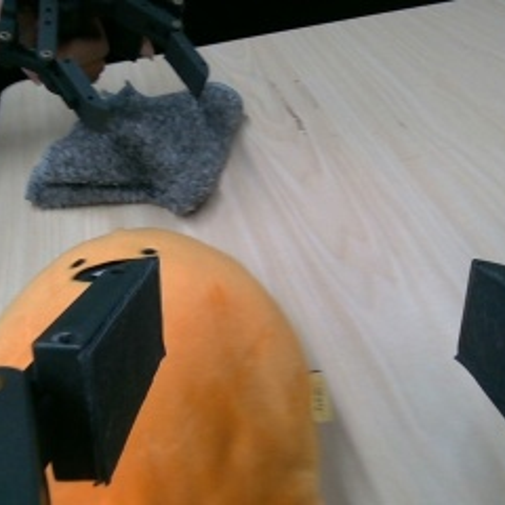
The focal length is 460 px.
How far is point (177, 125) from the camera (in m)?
0.36
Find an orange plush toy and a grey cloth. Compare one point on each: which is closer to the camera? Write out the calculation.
Orange plush toy: at (221, 440), depth ≈ 13.3 cm
Grey cloth: at (154, 160), depth ≈ 31.8 cm
Depths: 13.3 < 31.8
Closer: orange plush toy
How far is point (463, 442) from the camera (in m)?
0.21
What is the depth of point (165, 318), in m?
0.15
